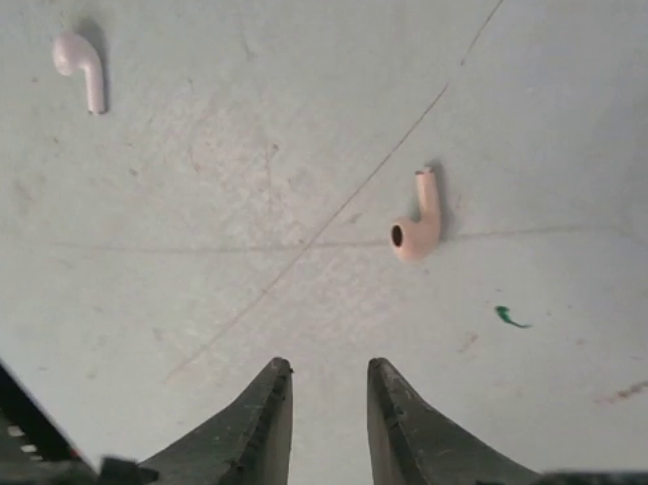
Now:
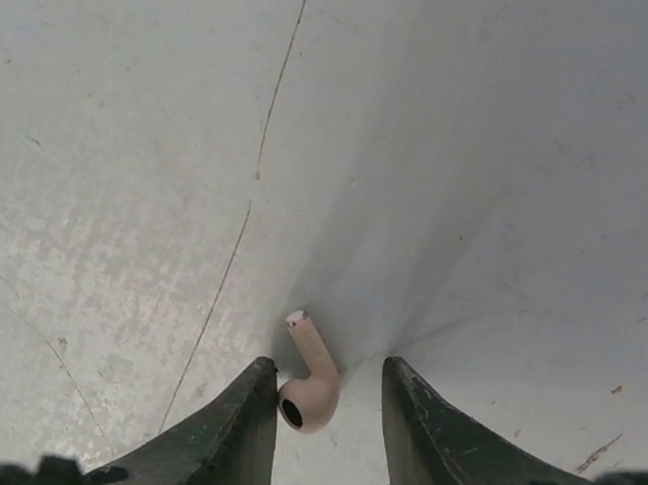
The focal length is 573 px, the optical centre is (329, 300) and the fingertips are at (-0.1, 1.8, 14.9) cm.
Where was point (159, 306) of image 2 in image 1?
[353, 141]
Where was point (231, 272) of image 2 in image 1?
[414, 131]
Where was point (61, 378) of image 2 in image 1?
[262, 175]
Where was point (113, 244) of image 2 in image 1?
[341, 84]
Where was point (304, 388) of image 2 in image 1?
[412, 227]
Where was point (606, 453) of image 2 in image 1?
out of view
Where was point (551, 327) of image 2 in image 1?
[642, 257]
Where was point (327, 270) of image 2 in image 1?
[483, 152]
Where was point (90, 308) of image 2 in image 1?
[305, 127]
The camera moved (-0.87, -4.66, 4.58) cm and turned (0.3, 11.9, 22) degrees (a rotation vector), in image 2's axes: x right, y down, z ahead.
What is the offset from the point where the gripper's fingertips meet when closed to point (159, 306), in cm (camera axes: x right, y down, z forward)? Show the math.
Same point in image 1: (353, 141)
Lens distortion: small
Corrected for the turn = (353, 141) rotated by (-0.3, -11.9, -22) degrees = (173, 166)
Disparity in y = 166 − 306 = -140 px
Pixels from centre = 166 − 300 = -134 px
Depth = (focal length × move down − pixels from centre × move ahead) / disparity = (573 × (-4.66) − (-134) × 4.58) / (-140) = (-2670.18 − (-613.72)) / (-140) = -2056.46 / (-140) = 14.7 cm
Right of the camera = (x − centre x) × depth / focal length = (159 − 329) × 14.7 / 573 = -4.4 cm
Down from the camera = (y − centre y) × depth / focal length = (306 − 300) × 14.7 / 573 = 0.2 cm
Offset = (right, down, depth) − fingertips = (-4.4, 0.2, 14.7) − (-0.1, 1.8, 14.9) = (-4.3, -1.6, -0.2) cm
Is that point where the fingertips would close? maybe
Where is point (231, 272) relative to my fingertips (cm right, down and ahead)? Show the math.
Same point in image 1: (414, 131)
Lens distortion: small
Corrected for the turn = (414, 131) rotated by (-0.3, -11.9, -22) degrees = (228, 137)
Disparity in y = 137 − 272 = -135 px
Pixels from centre = 137 − 300 = -163 px
Depth = (focal length × move down − pixels from centre × move ahead) / disparity = (573 × (-4.66) − (-163) × 4.58) / (-135) = (-2670.18 − (-746.54)) / (-135) = -1923.64 / (-135) = 14.2 cm
Right of the camera = (x − centre x) × depth / focal length = (231 − 329) × 14.2 / 573 = -2.4 cm
Down from the camera = (y − centre y) × depth / focal length = (272 − 300) × 14.2 / 573 = -0.7 cm
Offset = (right, down, depth) − fingertips = (-2.4, -0.7, 14.2) − (-0.1, 1.8, 14.9) = (-2.3, -2.5, -0.7) cm
Is that point where the fingertips would close? no
